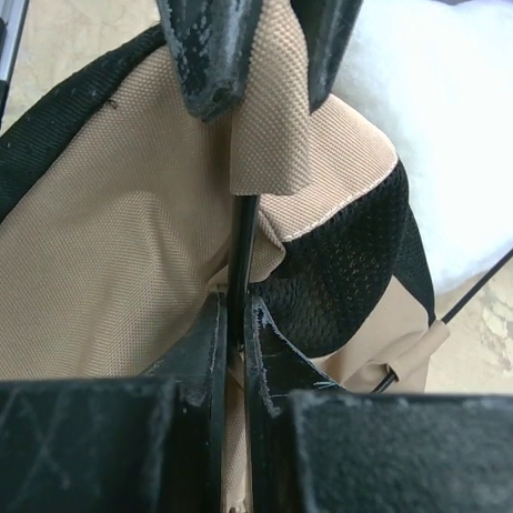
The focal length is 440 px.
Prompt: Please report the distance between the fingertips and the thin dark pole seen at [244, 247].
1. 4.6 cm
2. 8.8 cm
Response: 1.

